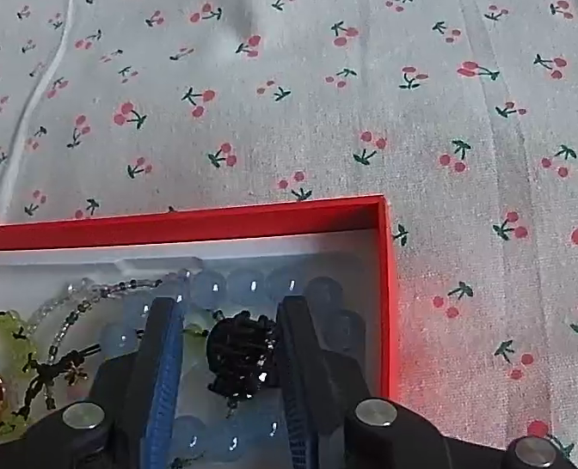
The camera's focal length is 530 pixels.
Please compare pixel (228, 228) and pixel (497, 67) and say which is nearer to the camera. Pixel (228, 228)
What's the depth to pixel (468, 127)? No need to be exact. Say it as you would aloud. Twenty centimetres
How far do you reckon pixel (497, 67) is from pixel (304, 43)? No need to be exact. Say it as you would aloud. Nine centimetres
I need to know if pixel (4, 187) is closer than 19 centimetres to the camera. Answer yes or no. No
Estimate the true distance between pixel (468, 127) and pixel (275, 456). No need to be exact. Say it as you would aloud. Fourteen centimetres
